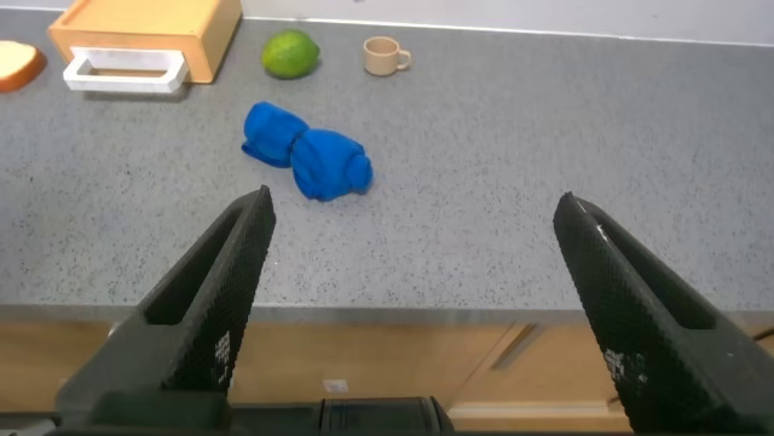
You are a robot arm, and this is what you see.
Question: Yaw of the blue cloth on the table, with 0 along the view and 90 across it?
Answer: Approximately 59 degrees.

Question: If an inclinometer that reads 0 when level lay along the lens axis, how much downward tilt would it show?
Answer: Approximately 53 degrees.

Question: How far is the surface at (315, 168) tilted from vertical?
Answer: Approximately 40 degrees.

